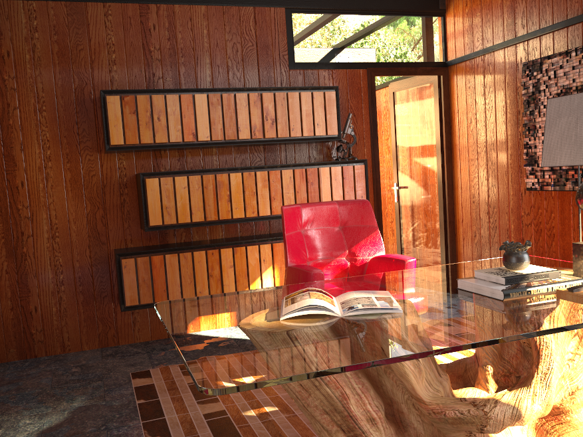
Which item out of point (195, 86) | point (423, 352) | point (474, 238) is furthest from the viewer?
point (474, 238)

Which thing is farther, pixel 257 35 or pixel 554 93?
pixel 257 35

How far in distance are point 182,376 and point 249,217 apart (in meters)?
1.23

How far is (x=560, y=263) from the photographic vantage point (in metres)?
2.73

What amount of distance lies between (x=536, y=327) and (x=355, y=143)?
2868mm

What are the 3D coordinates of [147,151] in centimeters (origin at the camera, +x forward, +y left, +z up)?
(417, 102, 47)

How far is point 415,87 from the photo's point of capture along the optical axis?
5.23 metres

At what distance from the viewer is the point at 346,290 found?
8.03ft

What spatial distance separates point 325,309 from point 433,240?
11.0ft

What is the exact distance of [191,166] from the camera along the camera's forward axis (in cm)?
428

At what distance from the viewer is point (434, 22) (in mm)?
4887

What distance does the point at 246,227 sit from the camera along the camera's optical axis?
4.44 meters

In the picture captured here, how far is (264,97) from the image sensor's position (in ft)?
13.5

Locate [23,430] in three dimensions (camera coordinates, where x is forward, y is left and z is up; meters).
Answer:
(2.79, 1.28, -1.01)

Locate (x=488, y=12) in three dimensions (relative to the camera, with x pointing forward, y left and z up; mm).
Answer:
(4382, -1460, 1521)

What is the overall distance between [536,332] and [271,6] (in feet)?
11.2

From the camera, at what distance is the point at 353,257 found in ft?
11.3

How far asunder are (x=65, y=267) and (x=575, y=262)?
3165 mm

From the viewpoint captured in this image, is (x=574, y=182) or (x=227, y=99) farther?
(x=227, y=99)

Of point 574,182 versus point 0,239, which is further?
point 0,239

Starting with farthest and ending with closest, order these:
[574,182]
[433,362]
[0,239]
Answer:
[0,239] > [574,182] > [433,362]

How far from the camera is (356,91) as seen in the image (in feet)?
15.3

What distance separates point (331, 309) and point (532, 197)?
8.61 ft
